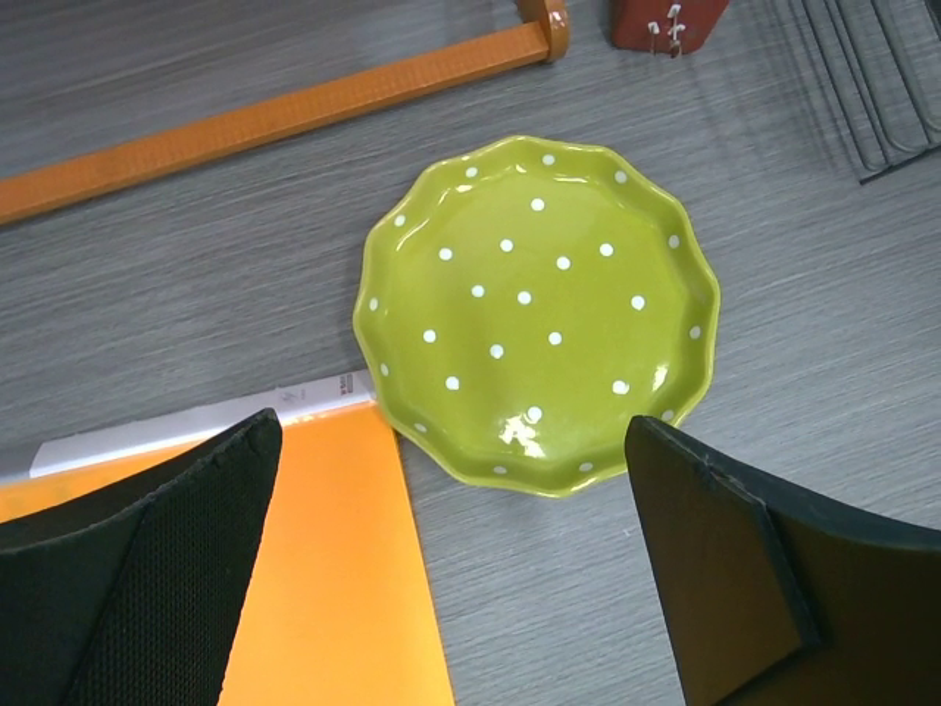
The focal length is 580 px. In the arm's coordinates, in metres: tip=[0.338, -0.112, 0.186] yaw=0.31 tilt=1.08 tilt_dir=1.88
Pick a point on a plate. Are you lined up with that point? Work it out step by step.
Plate: pixel (540, 309)
Where the gripper would land if lowered vertically: (460, 451)
Gap right in the image ≈ 0.044 m
Gap up in the image ≈ 0.078 m
Image right, in the arm's axes = (cos(yaw), sin(yaw)) = (cos(0.31), sin(0.31)) = (0.952, 0.305)
Image up, in the arm's axes = (-sin(yaw), cos(yaw)) = (-0.305, 0.952)
Move = gap right * image right + gap up * image up = 0.044 * (0.952, 0.305) + 0.078 * (-0.305, 0.952) = (0.018, 0.088) m
Target = tip + move = (0.338, -0.112) + (0.018, 0.088) = (0.356, -0.024) m
Length of the move = sqrt(0.018^2 + 0.088^2) = 0.090 m
Lined up (within 0.02 m)? 0.090 >= 0.02, so no
